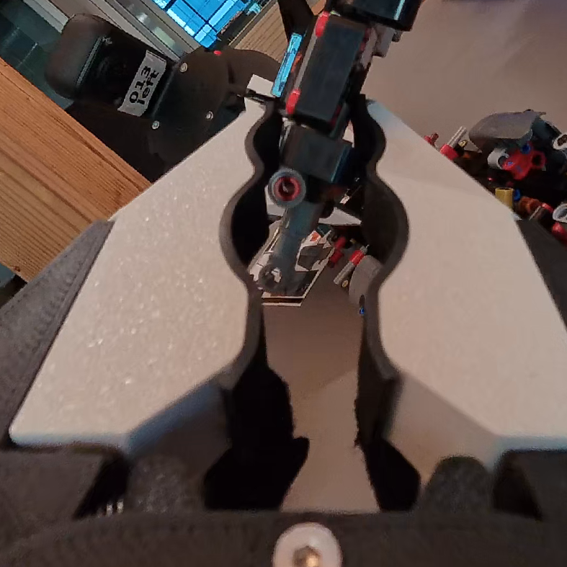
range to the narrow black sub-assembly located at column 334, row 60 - 10.6 centimeters
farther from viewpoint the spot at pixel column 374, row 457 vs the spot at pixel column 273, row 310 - the spot at pixel column 273, row 310
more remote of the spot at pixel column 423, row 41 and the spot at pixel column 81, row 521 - the spot at pixel column 423, row 41
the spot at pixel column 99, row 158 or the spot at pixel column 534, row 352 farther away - the spot at pixel column 99, row 158
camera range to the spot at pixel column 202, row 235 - 9.1 centimeters
